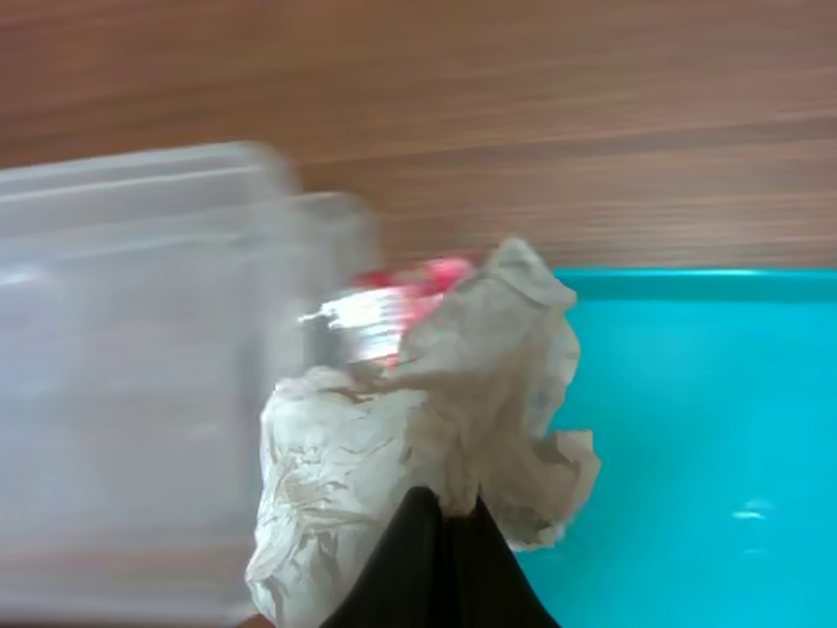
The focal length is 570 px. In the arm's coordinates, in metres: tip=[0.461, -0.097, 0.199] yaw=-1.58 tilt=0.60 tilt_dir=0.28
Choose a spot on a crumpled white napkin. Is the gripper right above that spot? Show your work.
Crumpled white napkin: at (428, 419)
Where the gripper would land: (516, 424)
Gap right in the picture: about -0.006 m
Gap up in the picture: about 0.015 m
Picture right, in the arm's axes = (cos(yaw), sin(yaw)) = (cos(-1.58), sin(-1.58)) = (-0.009, -1.000)
Picture up, in the arm's axes = (-sin(yaw), cos(yaw)) = (1.000, -0.009)
Move = gap right * picture right + gap up * picture up = -0.006 * (-0.009, -1.000) + 0.015 * (1.000, -0.009) = (0.015, 0.006) m
Target = tip + move = (0.461, -0.097) + (0.015, 0.006) = (0.476, -0.091) m
Length of the move = sqrt(0.015^2 + 0.006^2) = 0.016 m
Lined up (within 0.02 m)? 0.016 < 0.02, so yes
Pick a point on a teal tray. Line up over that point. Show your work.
Teal tray: at (792, 435)
Where the gripper would land: (516, 424)
Gap right in the picture: about 0.130 m
Gap up in the picture: about -0.002 m
Picture right, in the arm's axes = (cos(yaw), sin(yaw)) = (cos(-1.58), sin(-1.58)) = (-0.009, -1.000)
Picture up, in the arm's axes = (-sin(yaw), cos(yaw)) = (1.000, -0.009)
Move = gap right * picture right + gap up * picture up = 0.130 * (-0.009, -1.000) + (-0.002) * (1.000, -0.009) = (-0.003, -0.130) m
Target = tip + move = (0.461, -0.097) + (-0.003, -0.130) = (0.458, -0.227) m
Length of the move = sqrt((-0.003)^2 + (-0.130)^2) = 0.130 m
Lined up already (within 0.02 m)? 0.130 >= 0.02, so no
